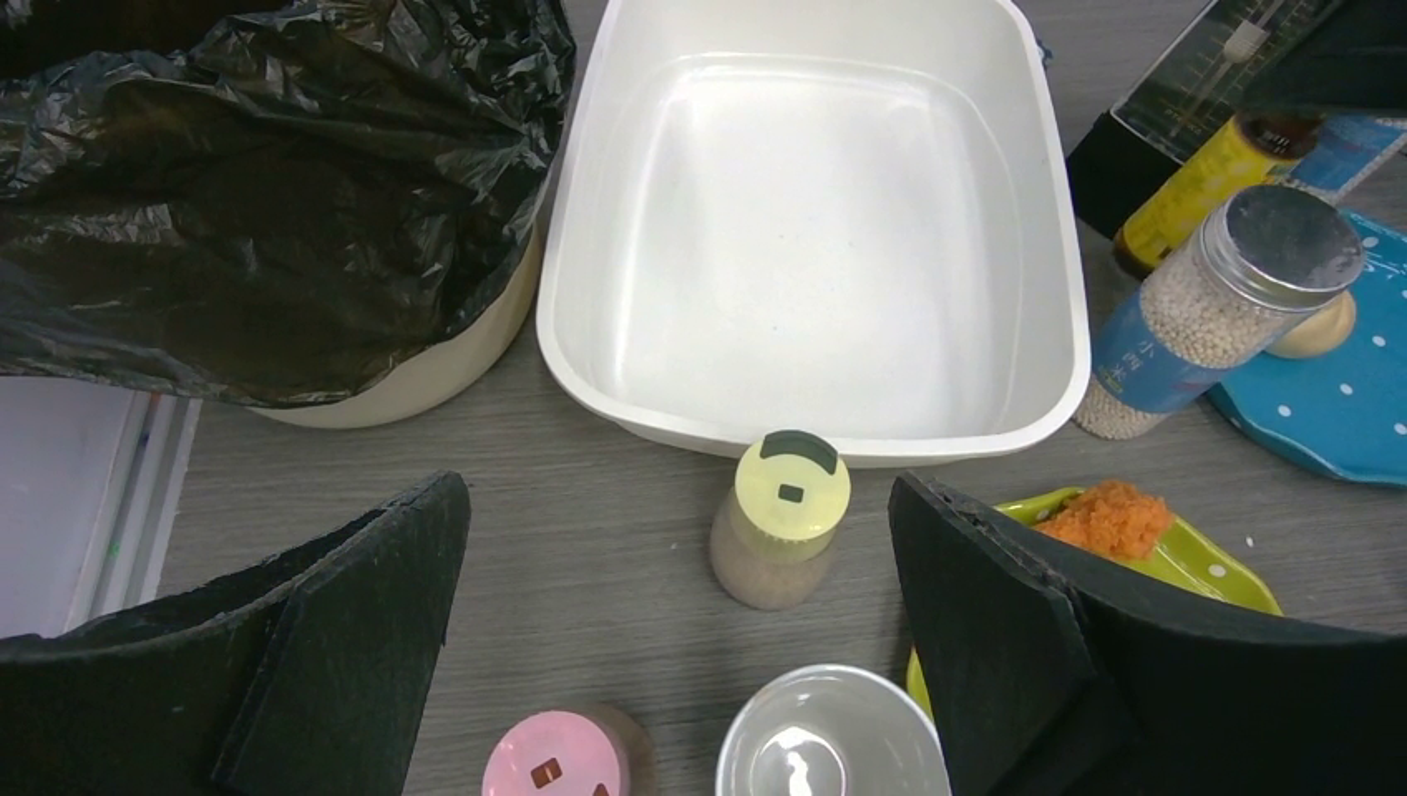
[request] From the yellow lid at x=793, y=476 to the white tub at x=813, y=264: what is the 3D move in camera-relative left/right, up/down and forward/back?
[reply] 35 millimetres to the right, 118 millimetres up, 176 millimetres forward.
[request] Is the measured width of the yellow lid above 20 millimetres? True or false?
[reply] True.
